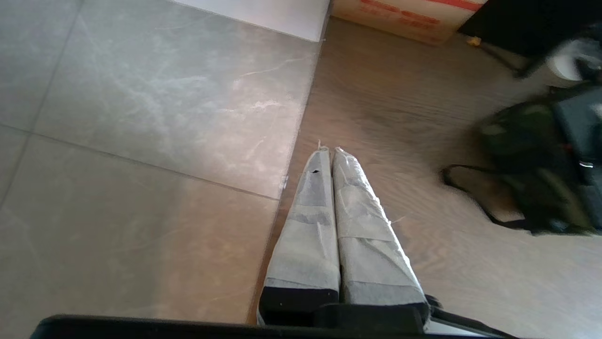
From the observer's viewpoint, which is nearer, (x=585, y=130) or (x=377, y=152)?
(x=585, y=130)

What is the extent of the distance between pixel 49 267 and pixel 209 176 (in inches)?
16.05

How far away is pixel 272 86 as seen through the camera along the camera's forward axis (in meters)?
0.774

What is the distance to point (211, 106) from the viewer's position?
752 millimetres

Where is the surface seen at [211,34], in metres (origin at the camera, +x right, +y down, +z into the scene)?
(-0.229, -0.353, 0.776)

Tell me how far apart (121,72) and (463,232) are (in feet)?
3.084

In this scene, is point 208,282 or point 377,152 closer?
point 208,282

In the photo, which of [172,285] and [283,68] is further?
[283,68]

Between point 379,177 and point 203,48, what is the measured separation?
55.0 centimetres

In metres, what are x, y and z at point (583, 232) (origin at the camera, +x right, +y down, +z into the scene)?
(0.559, 0.118, 0.597)

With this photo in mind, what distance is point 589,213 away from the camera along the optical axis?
0.574 m

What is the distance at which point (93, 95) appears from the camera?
2.404 feet

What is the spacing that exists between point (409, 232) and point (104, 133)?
779 millimetres

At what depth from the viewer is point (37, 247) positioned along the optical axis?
0.690 m

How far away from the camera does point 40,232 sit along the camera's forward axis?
2.281 ft

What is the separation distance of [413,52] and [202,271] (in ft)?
2.518

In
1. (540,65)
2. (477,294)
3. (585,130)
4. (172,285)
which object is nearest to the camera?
(585,130)

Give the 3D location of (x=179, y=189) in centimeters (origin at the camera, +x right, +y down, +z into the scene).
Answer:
(-28.7, 4.0, 71.9)

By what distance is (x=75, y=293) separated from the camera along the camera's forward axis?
2.233 feet

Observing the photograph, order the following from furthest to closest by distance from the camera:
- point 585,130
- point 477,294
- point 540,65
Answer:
point 540,65 > point 477,294 > point 585,130

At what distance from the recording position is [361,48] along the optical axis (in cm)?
80.4

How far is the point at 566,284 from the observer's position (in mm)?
772

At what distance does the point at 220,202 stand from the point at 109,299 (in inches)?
12.81
